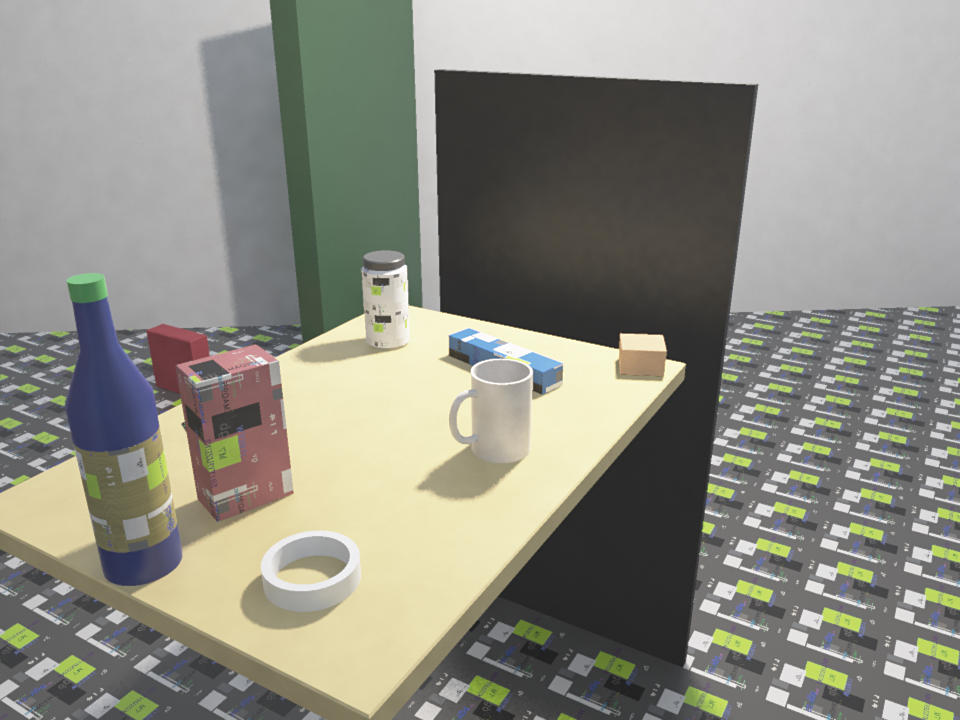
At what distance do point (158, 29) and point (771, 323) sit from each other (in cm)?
270.2

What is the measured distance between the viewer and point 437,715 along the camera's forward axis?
162.9cm

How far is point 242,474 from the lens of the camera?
2.969 feet

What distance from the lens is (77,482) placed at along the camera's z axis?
0.980m

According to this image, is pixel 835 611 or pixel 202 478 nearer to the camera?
pixel 202 478

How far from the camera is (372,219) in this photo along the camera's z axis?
3087 mm

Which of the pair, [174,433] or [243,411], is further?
[174,433]

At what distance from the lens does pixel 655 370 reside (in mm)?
1241

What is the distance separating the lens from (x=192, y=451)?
911 millimetres

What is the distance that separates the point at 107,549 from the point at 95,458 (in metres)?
0.102

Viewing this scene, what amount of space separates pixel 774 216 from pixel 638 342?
99.99 inches

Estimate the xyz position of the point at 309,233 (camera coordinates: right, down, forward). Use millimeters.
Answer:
(-584, -434, 2845)

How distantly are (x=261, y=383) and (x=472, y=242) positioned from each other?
0.826 metres

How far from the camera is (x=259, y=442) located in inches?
35.65

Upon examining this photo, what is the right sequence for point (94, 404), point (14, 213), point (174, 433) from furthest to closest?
point (14, 213) → point (174, 433) → point (94, 404)

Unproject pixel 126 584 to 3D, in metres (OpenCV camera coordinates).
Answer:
(-0.343, 0.218, 0.806)

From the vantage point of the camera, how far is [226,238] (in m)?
3.392
